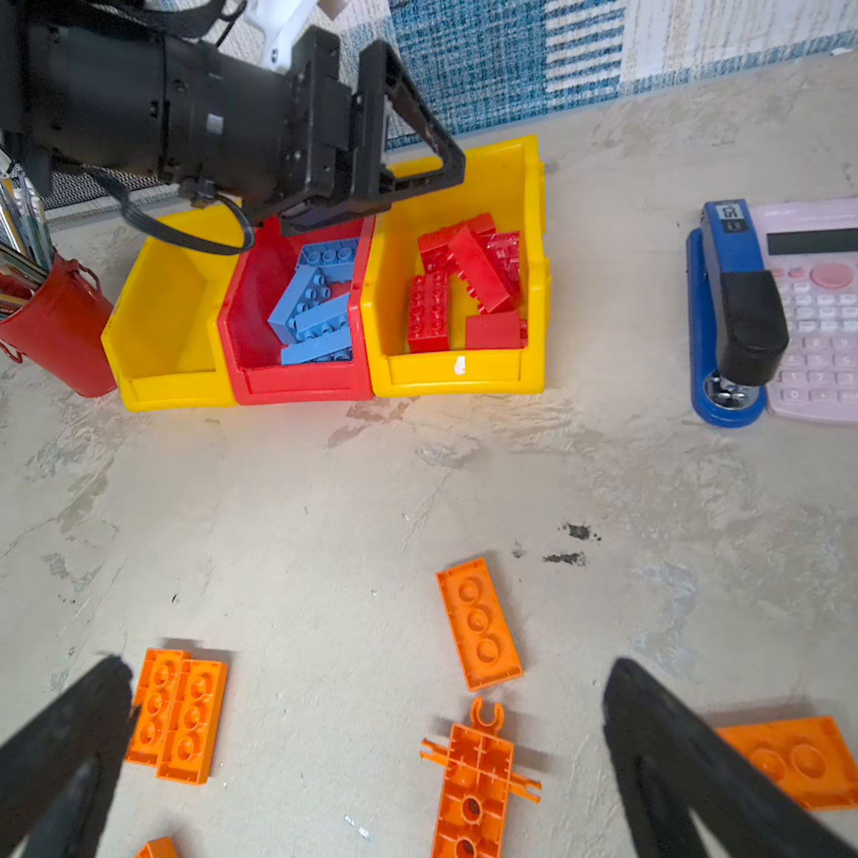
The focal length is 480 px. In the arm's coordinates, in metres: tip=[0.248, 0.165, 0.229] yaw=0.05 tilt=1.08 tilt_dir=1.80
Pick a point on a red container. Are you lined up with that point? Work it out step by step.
Red container: pixel (268, 382)
Going straight down, the gripper lands at: (487, 736)
Gap right in the image ≈ -0.136 m
Gap up in the image ≈ 0.229 m
Image right, in the arm's axes = (cos(yaw), sin(yaw)) = (cos(0.05), sin(0.05)) = (0.999, 0.050)
Image up, in the arm's axes = (-sin(yaw), cos(yaw)) = (-0.050, 0.999)
Move = gap right × image right + gap up × image up = -0.136 × (0.999, 0.050) + 0.229 × (-0.050, 0.999) = (-0.147, 0.222) m
Goal = tip + move = (0.248, 0.165) + (-0.147, 0.222) = (0.101, 0.387) m
Distance to move = √((-0.147)² + 0.222²) = 0.266 m
Lined up (within 0.02 m)? 0.266 ≥ 0.02, so no
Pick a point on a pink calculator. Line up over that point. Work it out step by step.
Pink calculator: pixel (854, 373)
Going straight down, the gripper lands at: (487, 736)
Gap right in the image ≈ 0.233 m
Gap up in the image ≈ 0.163 m
Image right, in the arm's axes = (cos(yaw), sin(yaw)) = (cos(0.05), sin(0.05)) = (0.999, 0.050)
Image up, in the arm's axes = (-sin(yaw), cos(yaw)) = (-0.050, 0.999)
Move = gap right × image right + gap up × image up = 0.233 × (0.999, 0.050) + 0.163 × (-0.050, 0.999) = (0.225, 0.174) m
Goal = tip + move = (0.248, 0.165) + (0.225, 0.174) = (0.473, 0.339) m
Distance to move = √(0.225² + 0.174²) = 0.284 m
Lined up to begin with (within 0.02 m)? 0.284 ≥ 0.02, so no
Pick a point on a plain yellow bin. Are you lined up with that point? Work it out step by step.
Plain yellow bin: pixel (501, 189)
Going straight down, the gripper lands at: (487, 736)
Gap right in the image ≈ 0.067 m
Gap up in the image ≈ 0.348 m
Image right, in the arm's axes = (cos(yaw), sin(yaw)) = (cos(0.05), sin(0.05)) = (0.999, 0.050)
Image up, in the arm's axes = (-sin(yaw), cos(yaw)) = (-0.050, 0.999)
Move = gap right × image right + gap up × image up = 0.067 × (0.999, 0.050) + 0.348 × (-0.050, 0.999) = (0.050, 0.351) m
Goal = tip + move = (0.248, 0.165) + (0.050, 0.351) = (0.298, 0.516) m
Distance to move = √(0.050² + 0.351²) = 0.355 m
Lined up (within 0.02 m)? 0.355 ≥ 0.02, so no
